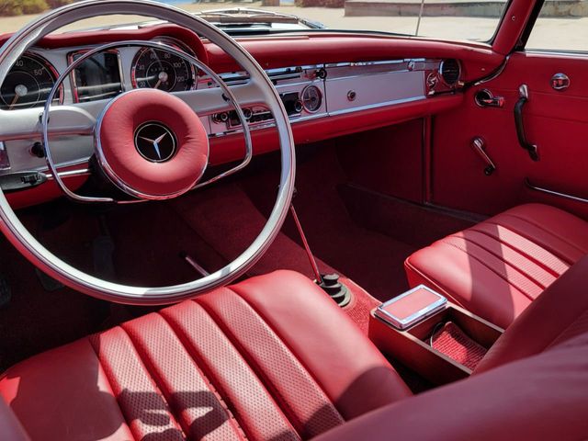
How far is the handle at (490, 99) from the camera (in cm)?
119.9
